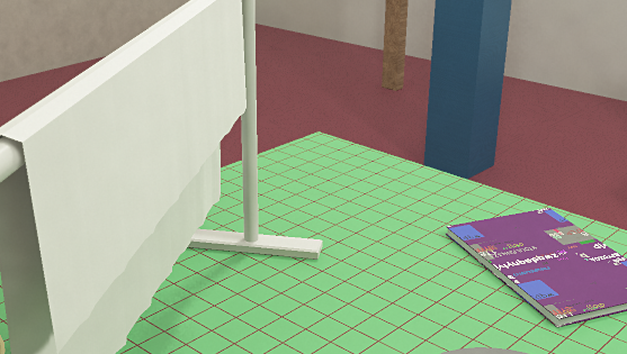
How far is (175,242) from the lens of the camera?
0.74m

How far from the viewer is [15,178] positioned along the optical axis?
449 millimetres

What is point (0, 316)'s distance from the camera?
0.84m

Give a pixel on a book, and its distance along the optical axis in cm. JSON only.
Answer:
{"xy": [558, 266], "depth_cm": 92.6}

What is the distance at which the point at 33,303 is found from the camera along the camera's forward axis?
0.48m

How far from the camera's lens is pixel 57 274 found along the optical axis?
1.491 feet

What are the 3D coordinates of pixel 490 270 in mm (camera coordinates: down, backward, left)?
(103, -937, -194)

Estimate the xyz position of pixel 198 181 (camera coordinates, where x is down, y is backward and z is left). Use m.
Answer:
(0.004, -0.797, 0.107)

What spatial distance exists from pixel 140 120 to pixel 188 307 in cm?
34.5

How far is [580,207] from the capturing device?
2.85 meters

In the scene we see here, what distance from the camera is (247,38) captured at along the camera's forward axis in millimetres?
876

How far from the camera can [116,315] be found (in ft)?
2.02
